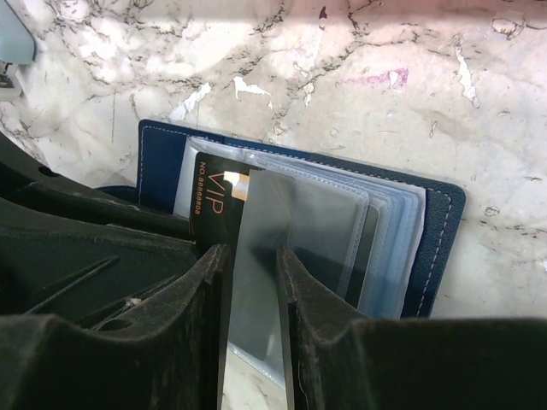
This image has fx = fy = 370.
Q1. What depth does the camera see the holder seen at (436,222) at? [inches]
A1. Estimated at 4.9 in.

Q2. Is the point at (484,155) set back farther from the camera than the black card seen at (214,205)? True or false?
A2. False

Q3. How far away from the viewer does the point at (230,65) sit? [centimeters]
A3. Roughly 16.7 cm.

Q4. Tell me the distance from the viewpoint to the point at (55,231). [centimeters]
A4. Approximately 14.0 cm.

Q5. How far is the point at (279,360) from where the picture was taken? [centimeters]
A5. I'd say 16.7 cm.

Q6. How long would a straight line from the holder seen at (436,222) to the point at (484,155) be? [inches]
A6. About 1.0 in, straight-line.

